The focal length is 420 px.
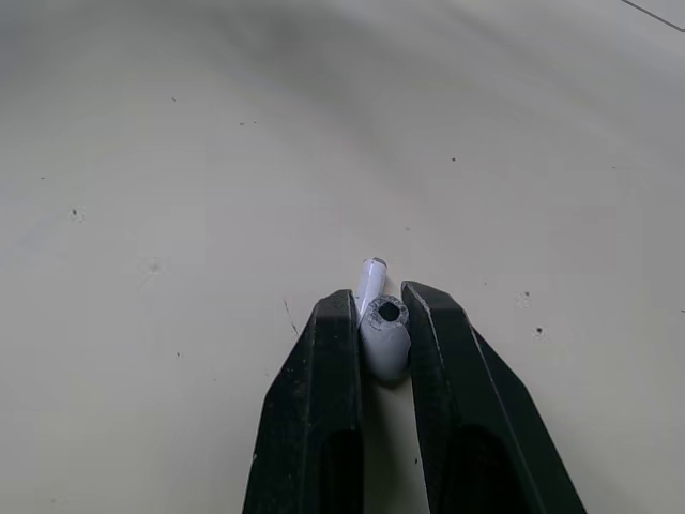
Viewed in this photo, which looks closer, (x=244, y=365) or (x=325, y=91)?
(x=244, y=365)

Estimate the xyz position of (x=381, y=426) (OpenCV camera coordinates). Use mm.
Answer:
(8, 35, 87)

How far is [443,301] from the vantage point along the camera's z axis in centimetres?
8.4

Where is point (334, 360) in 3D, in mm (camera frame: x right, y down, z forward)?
(-2, 17, 69)

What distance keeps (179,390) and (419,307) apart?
55mm

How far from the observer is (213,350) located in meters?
0.10

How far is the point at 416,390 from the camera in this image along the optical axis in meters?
0.08

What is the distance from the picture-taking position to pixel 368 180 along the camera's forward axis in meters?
0.13

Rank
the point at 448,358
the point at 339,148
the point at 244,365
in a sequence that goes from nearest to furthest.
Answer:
the point at 448,358 < the point at 244,365 < the point at 339,148

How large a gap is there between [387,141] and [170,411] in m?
0.10

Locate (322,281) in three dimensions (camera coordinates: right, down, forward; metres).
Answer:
(-0.006, 0.006, 0.108)

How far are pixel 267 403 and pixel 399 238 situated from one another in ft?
0.21

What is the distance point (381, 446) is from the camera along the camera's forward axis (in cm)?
8.5

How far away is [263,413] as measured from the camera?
6.4cm

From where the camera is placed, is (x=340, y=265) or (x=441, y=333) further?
(x=340, y=265)

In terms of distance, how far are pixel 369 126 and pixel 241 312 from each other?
79 millimetres

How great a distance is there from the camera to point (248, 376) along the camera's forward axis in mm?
93

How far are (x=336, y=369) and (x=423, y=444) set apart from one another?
2.2cm

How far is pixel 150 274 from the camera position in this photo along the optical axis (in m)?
0.11

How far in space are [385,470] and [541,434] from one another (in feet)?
0.11

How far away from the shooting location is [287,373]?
0.07 meters

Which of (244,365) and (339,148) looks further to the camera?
(339,148)

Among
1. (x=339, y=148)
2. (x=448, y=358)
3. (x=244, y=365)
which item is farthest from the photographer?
(x=339, y=148)
